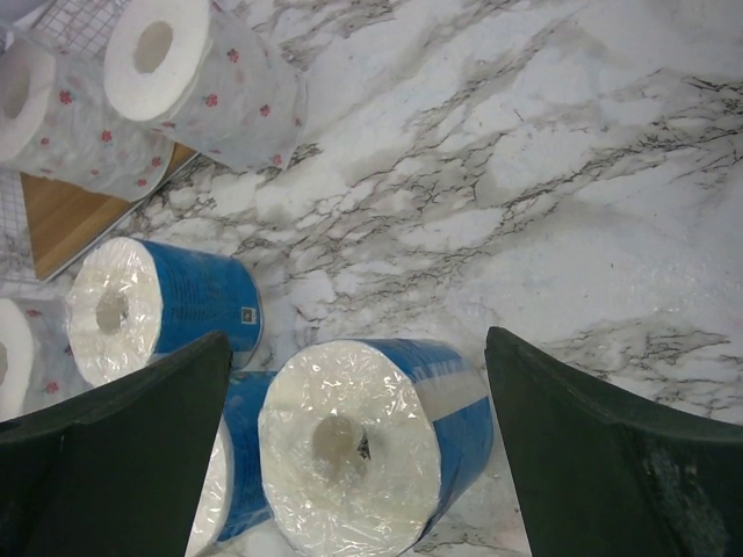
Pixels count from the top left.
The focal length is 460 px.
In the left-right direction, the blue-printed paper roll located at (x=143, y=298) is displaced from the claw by 15.0 cm left.
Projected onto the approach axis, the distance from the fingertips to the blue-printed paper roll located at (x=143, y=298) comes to 10.9 cm.
